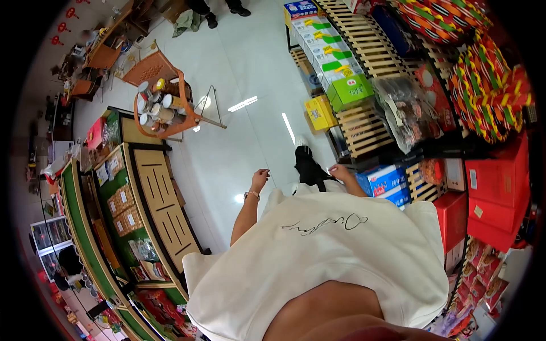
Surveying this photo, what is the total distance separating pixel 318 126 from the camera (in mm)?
1159

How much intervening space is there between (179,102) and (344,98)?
981mm

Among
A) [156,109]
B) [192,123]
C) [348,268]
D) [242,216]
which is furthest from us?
[192,123]

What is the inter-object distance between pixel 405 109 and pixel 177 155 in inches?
75.05

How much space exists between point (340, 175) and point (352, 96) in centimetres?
45.3

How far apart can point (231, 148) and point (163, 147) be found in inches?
29.71

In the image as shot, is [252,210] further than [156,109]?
No

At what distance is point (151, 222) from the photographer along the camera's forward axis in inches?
39.43

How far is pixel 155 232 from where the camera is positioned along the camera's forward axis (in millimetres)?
1006

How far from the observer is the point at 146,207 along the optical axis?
1.019m

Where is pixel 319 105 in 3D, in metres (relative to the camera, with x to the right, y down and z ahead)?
(0.302, -0.468, 1.163)

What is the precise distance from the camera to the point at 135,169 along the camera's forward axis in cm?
105.2

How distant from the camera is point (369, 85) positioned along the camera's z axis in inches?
30.76

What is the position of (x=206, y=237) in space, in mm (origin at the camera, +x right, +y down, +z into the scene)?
(-740, 691, 1625)

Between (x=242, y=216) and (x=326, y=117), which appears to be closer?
(x=242, y=216)

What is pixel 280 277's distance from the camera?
0.623 ft

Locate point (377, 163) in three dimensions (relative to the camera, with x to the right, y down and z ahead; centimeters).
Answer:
(60.0, -4.7, 92.4)

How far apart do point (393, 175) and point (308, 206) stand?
65.5 cm

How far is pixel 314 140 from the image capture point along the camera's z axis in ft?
4.622

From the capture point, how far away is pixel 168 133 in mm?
1143

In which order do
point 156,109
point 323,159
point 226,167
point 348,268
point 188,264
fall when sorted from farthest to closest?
point 226,167
point 323,159
point 156,109
point 188,264
point 348,268

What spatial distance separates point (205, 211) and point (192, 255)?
4.804 ft

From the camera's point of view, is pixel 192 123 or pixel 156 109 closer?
pixel 156 109
